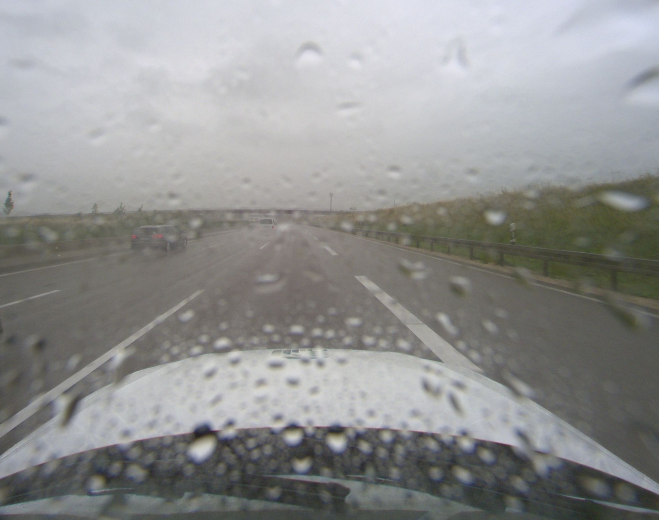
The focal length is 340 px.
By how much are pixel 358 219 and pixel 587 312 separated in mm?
55261

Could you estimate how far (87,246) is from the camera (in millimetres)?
16121

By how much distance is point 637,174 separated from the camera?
1520cm

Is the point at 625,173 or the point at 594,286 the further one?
the point at 625,173

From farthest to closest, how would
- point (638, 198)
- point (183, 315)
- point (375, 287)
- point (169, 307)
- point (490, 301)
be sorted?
point (638, 198) > point (375, 287) > point (490, 301) > point (169, 307) > point (183, 315)

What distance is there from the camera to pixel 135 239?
49.0ft

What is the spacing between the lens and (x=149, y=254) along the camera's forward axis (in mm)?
15452

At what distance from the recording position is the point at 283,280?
8.97 meters

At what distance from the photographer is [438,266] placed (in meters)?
11.5

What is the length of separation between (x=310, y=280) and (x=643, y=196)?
537 inches

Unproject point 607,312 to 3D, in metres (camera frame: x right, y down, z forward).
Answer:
(4.30, 0.77, 5.97)

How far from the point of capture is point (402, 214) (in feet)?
132

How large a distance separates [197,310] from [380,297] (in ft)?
11.5

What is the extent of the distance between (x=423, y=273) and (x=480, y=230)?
1335cm

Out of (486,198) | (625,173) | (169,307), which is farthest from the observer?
(486,198)

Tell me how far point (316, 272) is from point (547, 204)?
1477 cm

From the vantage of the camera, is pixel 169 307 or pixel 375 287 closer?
pixel 169 307

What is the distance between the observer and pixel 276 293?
7275 mm

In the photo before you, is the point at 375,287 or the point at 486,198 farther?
the point at 486,198

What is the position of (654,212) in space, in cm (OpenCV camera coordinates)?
(1088, -168, 1265)

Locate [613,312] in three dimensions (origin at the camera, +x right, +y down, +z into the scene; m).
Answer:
(4.31, 0.76, 5.88)

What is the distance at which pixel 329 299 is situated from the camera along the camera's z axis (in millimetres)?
6813

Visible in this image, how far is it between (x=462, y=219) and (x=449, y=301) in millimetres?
20476
